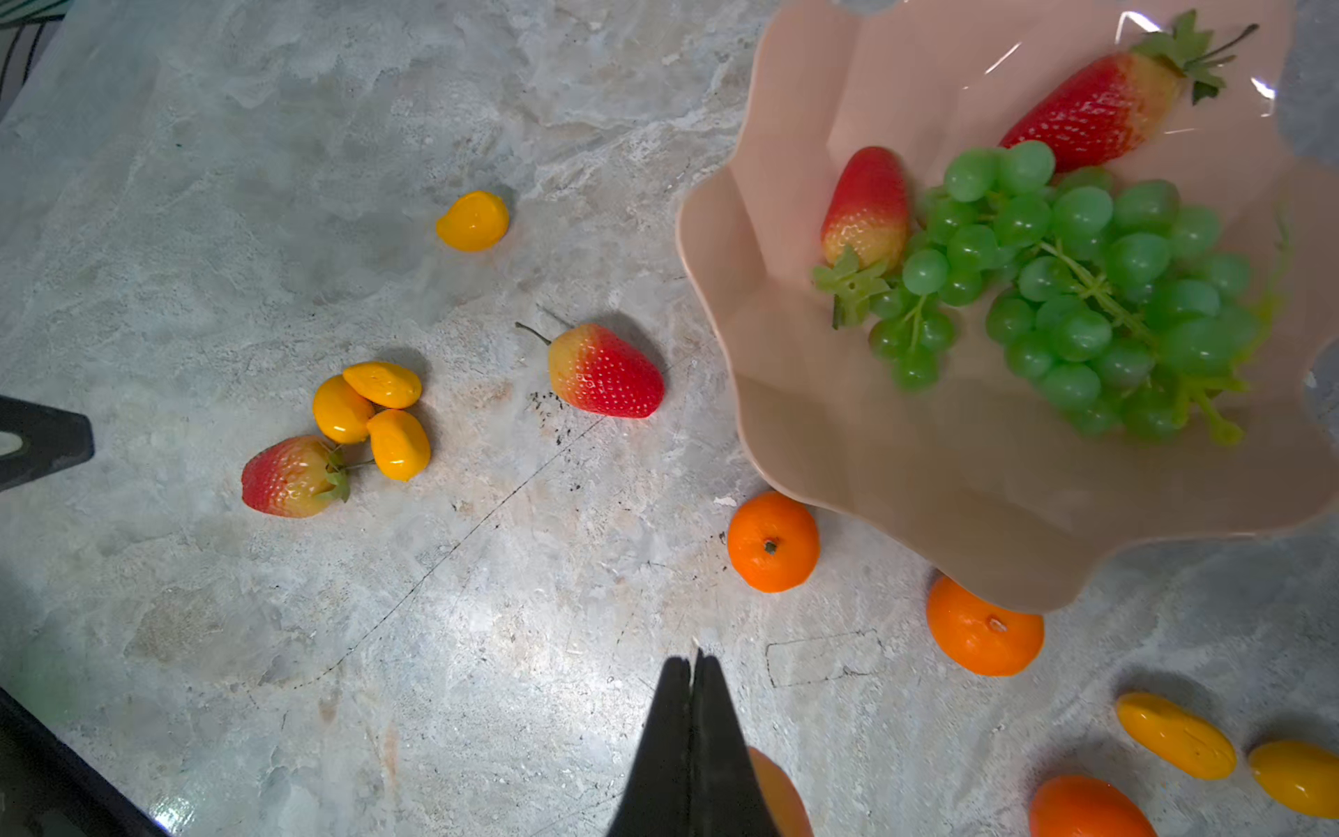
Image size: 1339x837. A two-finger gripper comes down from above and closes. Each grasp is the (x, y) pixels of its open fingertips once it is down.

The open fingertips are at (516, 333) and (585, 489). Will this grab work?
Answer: No

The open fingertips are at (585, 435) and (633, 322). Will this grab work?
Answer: Yes

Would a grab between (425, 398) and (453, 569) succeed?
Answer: No

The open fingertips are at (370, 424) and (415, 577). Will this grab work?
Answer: No

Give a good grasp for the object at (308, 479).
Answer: [[328, 367], [360, 516]]

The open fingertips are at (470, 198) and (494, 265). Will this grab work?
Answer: Yes

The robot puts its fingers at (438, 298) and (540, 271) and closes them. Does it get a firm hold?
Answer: No

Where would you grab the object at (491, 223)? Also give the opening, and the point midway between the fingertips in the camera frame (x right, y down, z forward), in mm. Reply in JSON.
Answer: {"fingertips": [[442, 250], [517, 204]], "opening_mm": 51, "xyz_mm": [-121, -101, 273]}

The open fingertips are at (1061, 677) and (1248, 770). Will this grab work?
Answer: Yes

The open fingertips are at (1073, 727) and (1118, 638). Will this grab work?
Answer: No

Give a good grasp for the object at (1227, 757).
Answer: [[1130, 768], [1175, 672]]

